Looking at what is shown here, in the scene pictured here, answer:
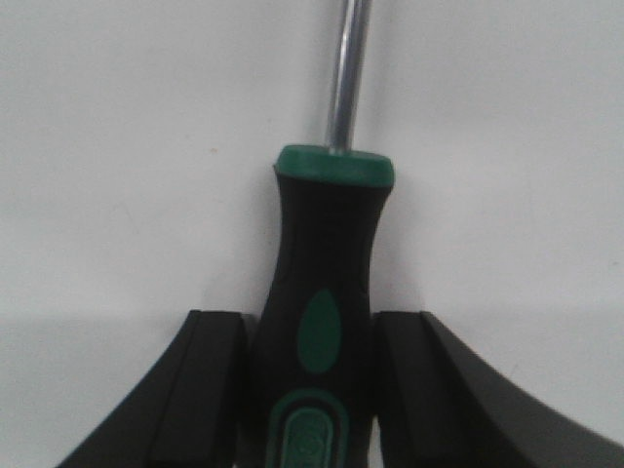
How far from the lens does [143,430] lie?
74mm

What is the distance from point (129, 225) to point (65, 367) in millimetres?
48

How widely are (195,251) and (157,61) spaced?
0.05 m

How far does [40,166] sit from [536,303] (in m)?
0.14

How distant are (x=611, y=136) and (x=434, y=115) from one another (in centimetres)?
4.4

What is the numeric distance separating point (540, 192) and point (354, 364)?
0.211 ft

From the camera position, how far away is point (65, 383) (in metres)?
0.14

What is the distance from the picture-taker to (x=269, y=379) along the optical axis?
107 millimetres

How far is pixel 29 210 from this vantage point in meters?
0.13

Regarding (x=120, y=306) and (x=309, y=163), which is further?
(x=120, y=306)

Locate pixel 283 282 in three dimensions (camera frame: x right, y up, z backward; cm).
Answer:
(-0.6, -1.5, -10.8)

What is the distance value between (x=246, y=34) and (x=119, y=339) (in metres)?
0.09

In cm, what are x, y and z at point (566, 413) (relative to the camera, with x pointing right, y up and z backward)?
(7.3, -5.6, -13.9)

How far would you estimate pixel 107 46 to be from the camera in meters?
0.12

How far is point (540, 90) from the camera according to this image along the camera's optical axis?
117 mm

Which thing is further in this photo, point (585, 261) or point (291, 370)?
point (585, 261)

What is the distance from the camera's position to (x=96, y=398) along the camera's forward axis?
14.2cm

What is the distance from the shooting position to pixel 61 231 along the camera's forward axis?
13.0 centimetres

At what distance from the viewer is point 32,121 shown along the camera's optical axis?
0.12 m

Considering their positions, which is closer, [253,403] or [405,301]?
[253,403]

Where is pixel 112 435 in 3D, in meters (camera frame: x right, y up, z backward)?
(-0.029, -0.033, -0.072)
